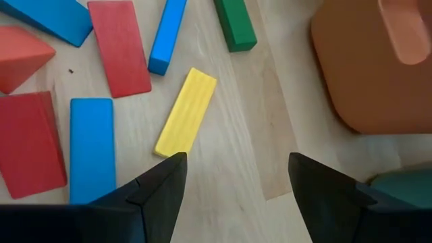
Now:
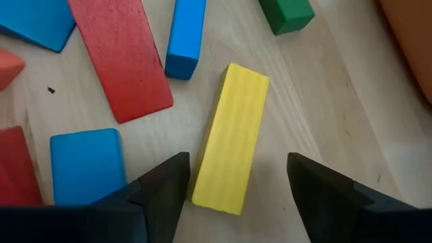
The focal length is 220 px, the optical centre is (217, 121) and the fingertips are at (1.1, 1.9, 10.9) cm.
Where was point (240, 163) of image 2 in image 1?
[188, 133]
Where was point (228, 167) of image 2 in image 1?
[180, 132]
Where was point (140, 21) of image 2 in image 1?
[135, 32]
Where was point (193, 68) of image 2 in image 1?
[166, 68]
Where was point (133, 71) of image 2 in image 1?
[126, 64]
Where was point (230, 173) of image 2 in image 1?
[180, 138]
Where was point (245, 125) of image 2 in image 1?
[195, 110]
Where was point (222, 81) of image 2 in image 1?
[185, 79]
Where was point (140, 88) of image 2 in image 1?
[130, 76]
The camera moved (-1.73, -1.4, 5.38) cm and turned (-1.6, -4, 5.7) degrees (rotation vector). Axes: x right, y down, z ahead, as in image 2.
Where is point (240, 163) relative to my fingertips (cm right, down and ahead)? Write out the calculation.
In image 1: (188, 133)
Lens distortion: small
Corrected for the turn = (188, 133) rotated by (1.6, 4, -5.7) degrees = (205, 129)
Shift in x = 205 - 240 = -35 px
Pixels from centre = 205 - 217 = -12 px
Depth = (focal length * move right - pixels from centre * move ahead) / shift = (220 * (-1.73) - (-12) * 5.38) / (-35) = (-380.6 - (-64.56)) / (-35) = -316.04 / (-35) = 9.0 cm
Right of the camera = (x - centre x) * depth / focal length = (240 - 217) * 9.0 / 220 = 0.9 cm
Down from the camera = (y - centre y) * depth / focal length = (163 - 121) * 9.0 / 220 = 1.7 cm
Offset = (right, down, depth) - fingertips = (0.9, 1.7, 9.0) - (1.1, 1.9, 10.9) = (-0.2, -0.2, -1.9) cm
Is that point where the fingertips would close? yes
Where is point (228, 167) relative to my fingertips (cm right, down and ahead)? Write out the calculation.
In image 1: (180, 132)
Lens distortion: small
Corrected for the turn = (180, 132) rotated by (1.6, 4, -5.7) degrees = (197, 129)
Shift in y = 129 - 167 = -38 px
Pixels from centre = 129 - 121 = 8 px
Depth = (focal length * move down - pixels from centre * move ahead) / shift = (220 * (-1.4) - 8 * 5.38) / (-38) = (-308 - 43.04) / (-38) = -351.04 / (-38) = 9.2 cm
Right of the camera = (x - centre x) * depth / focal length = (228 - 217) * 9.2 / 220 = 0.5 cm
Down from the camera = (y - centre y) * depth / focal length = (167 - 121) * 9.2 / 220 = 1.9 cm
Offset = (right, down, depth) - fingertips = (0.5, 1.9, 9.2) - (1.1, 1.9, 10.9) = (-0.6, 0.0, -1.7) cm
Is that point where the fingertips would close? yes
